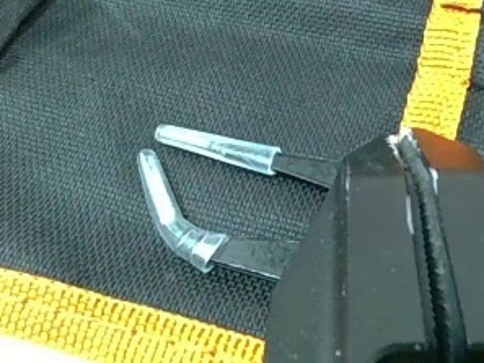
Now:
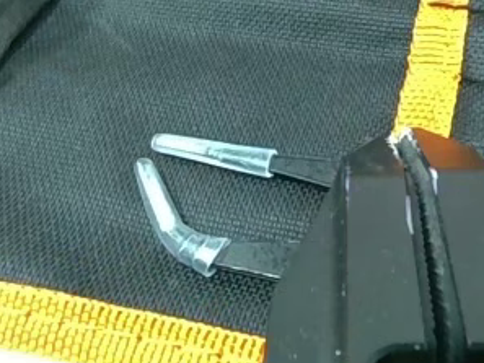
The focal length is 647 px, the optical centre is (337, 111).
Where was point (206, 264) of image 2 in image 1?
[203, 260]
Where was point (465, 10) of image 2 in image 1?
[478, 14]
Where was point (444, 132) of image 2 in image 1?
[448, 137]
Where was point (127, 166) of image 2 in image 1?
[130, 156]
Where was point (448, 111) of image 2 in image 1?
[455, 117]
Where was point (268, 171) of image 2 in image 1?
[270, 169]
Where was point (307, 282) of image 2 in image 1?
on the gripper
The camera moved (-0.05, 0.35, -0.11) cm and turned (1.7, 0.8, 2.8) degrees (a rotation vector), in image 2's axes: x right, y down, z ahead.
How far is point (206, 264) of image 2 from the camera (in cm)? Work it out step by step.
Same point in image 1: (203, 260)
Lens distortion: small
Corrected for the turn = (203, 260) rotated by (-1.7, -0.8, -2.8) degrees = (201, 288)
Shift in y = 288 - 264 = 24 px
Pixels from centre = 288 - 111 = 177 px
Depth = (focal length * move down - pixels from centre * move ahead) / shift = (647 * 0.35 - 177 * (-0.11)) / 24 = (226.45 - (-19.47)) / 24 = 245.92 / 24 = 10.2 cm
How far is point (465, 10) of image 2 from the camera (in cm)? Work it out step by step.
Same point in image 1: (478, 14)
Lens distortion: small
Corrected for the turn = (478, 14) rotated by (-1.7, -0.8, -2.8) degrees = (464, 27)
Shift in y = 27 - 10 = 17 px
Pixels from centre = 27 - 111 = -84 px
Depth = (focal length * move down - pixels from centre * move ahead) / shift = (647 * 0.35 - (-84) * (-0.11)) / 17 = (226.45 - 9.24) / 17 = 217.21 / 17 = 12.8 cm
